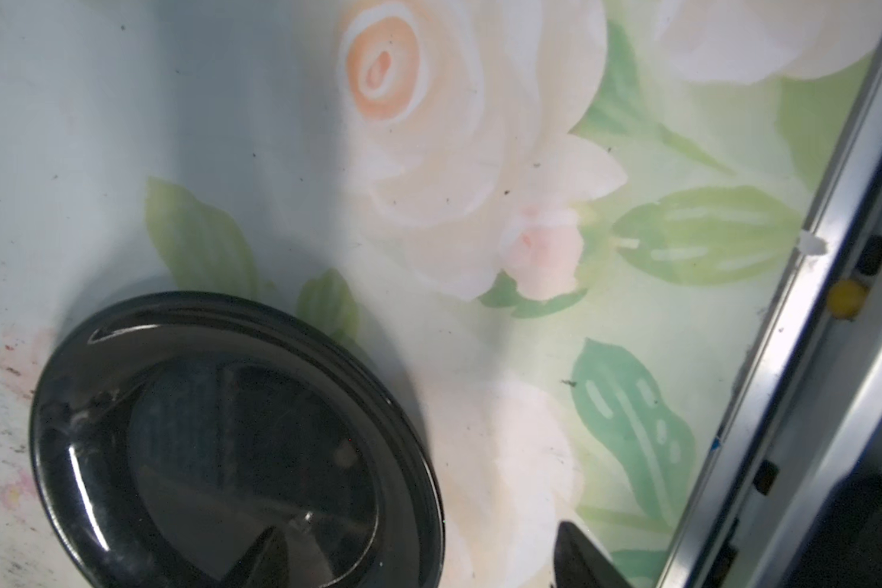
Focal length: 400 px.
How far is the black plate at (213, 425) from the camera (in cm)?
14.7
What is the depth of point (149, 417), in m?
0.148
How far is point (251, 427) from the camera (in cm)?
14.1
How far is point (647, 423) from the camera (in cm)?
12.8
